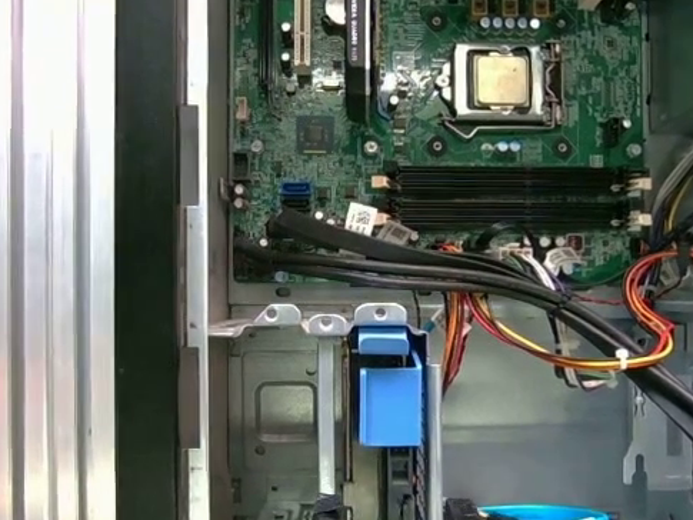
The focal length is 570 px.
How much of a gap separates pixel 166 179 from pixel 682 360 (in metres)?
0.27

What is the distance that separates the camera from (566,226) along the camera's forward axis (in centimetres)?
32.5

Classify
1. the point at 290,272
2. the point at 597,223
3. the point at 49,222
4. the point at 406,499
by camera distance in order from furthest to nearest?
the point at 49,222, the point at 597,223, the point at 290,272, the point at 406,499

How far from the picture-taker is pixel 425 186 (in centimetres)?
32.6

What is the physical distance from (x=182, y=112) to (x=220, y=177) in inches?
5.28

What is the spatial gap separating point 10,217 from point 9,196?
1.3 cm

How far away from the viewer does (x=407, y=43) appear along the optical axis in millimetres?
338

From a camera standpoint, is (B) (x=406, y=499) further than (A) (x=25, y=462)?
No

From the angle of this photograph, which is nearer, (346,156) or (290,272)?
(290,272)

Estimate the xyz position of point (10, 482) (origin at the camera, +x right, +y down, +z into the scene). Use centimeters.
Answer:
(-20.4, 13.5, 33.8)

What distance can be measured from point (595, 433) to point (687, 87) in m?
0.21

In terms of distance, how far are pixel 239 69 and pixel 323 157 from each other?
0.07m

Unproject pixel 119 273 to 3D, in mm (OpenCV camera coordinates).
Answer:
(-68, 4, 172)

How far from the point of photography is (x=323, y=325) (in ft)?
0.61

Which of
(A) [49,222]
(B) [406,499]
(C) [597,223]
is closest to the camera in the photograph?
(B) [406,499]

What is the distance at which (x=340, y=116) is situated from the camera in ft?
1.09

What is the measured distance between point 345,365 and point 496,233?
5.58 inches

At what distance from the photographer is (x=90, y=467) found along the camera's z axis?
33.7 centimetres

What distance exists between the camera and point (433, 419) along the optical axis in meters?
0.20

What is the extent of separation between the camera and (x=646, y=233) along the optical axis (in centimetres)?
32.6

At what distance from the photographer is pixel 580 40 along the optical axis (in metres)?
0.34

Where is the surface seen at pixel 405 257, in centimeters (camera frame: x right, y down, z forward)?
(2.7, -0.1, 26.0)

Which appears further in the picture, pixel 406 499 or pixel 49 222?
pixel 49 222
